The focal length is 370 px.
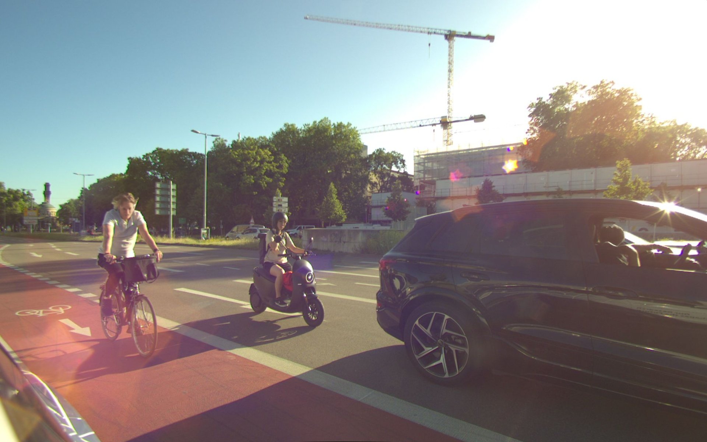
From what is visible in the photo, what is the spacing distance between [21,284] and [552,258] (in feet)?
41.8

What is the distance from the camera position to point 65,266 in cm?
1468

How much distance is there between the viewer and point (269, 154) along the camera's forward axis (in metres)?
65.4

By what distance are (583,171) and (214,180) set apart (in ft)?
179

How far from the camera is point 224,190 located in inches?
2318

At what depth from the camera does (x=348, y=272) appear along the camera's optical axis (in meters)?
11.2

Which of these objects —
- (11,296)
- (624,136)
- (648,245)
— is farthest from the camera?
(624,136)

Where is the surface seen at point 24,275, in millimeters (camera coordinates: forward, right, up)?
(11794, -10398, -1746)

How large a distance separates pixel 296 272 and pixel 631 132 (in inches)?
2143

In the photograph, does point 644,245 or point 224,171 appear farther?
point 224,171

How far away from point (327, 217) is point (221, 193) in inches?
1061

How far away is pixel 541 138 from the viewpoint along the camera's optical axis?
5290cm

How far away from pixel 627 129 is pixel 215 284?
2133 inches

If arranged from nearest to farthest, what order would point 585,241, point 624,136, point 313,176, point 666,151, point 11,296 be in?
point 585,241 → point 11,296 → point 624,136 → point 666,151 → point 313,176

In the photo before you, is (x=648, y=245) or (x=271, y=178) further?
(x=271, y=178)

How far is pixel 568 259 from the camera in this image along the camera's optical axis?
275 cm

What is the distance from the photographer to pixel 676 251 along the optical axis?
3.70 metres

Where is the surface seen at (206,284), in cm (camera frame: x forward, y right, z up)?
(945, -366, -162)

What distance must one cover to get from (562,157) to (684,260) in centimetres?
5684

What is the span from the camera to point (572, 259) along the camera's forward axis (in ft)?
9.00

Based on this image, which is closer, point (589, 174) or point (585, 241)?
point (585, 241)

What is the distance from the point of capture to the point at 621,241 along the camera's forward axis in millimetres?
3221

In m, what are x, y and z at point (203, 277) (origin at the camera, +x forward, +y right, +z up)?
(10.78, -4.23, -1.64)
